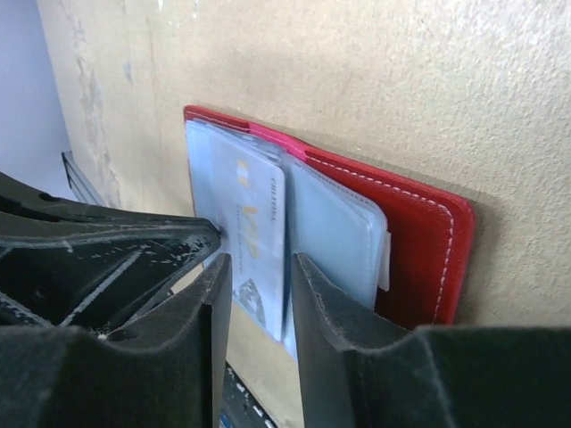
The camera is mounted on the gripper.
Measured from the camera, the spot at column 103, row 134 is 38.6 cm away.
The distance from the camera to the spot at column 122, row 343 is 6.7 cm.
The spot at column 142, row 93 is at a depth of 26.1 cm.
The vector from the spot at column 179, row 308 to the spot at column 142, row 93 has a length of 21.6 cm.
